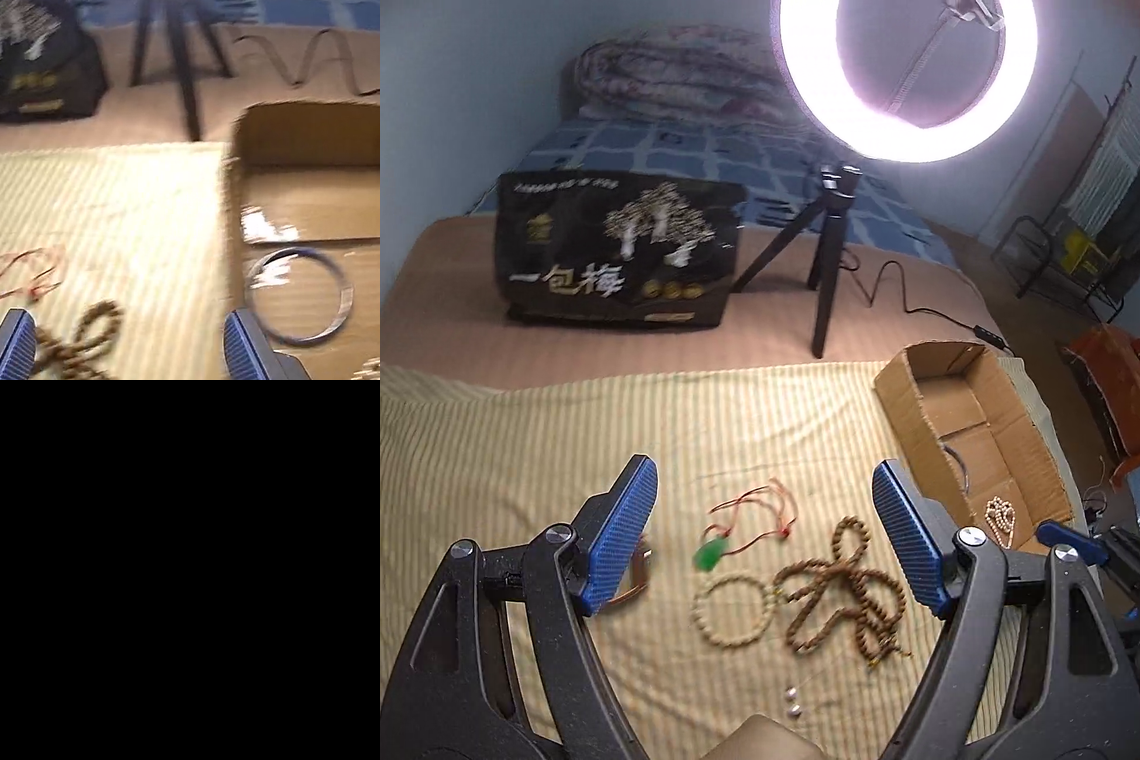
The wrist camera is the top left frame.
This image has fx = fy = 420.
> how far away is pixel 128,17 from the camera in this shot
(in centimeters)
63.3 centimeters
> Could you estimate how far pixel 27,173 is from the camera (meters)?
0.382 meters
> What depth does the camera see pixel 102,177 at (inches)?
14.4 inches
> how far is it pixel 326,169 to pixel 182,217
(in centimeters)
12.9 centimeters
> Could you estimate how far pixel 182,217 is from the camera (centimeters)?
32.9 centimeters
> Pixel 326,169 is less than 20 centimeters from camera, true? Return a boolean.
False
